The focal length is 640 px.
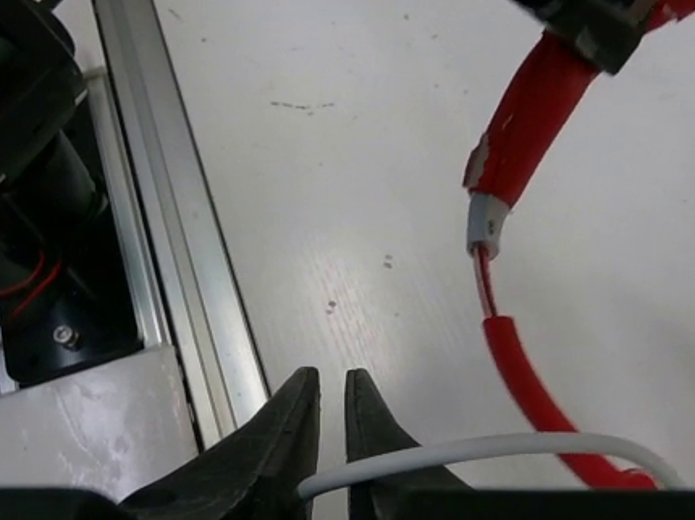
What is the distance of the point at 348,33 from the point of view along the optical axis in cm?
43.7

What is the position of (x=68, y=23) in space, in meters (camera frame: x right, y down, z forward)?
(-0.188, -0.159, 0.437)

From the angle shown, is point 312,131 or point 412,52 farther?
point 412,52

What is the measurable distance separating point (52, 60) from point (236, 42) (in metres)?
0.183

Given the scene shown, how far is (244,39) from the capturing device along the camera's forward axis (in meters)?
0.437

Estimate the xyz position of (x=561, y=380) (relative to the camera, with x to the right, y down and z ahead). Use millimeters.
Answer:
(110, 62, 322)

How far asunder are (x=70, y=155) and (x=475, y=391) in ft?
0.792

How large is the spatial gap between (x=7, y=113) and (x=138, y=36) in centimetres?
21.4

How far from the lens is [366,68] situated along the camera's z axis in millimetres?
422

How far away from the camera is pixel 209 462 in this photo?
89mm

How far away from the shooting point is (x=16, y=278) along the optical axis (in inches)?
13.85

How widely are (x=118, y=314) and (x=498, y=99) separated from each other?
0.264 m

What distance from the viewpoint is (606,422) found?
312 mm

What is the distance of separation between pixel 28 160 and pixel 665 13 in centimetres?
25.5

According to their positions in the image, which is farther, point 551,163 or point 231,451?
point 551,163

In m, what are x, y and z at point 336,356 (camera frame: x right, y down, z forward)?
(-0.005, 0.051, 0.332)

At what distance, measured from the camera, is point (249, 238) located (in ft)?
1.203

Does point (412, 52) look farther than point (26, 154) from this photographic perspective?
Yes

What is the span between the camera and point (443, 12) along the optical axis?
1.457 ft

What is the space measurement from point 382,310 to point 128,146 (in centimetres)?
19.7

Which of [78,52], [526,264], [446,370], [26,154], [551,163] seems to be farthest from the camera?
[78,52]

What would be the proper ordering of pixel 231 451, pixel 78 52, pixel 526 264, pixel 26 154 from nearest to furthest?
pixel 231 451
pixel 26 154
pixel 526 264
pixel 78 52

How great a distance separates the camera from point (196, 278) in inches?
14.16
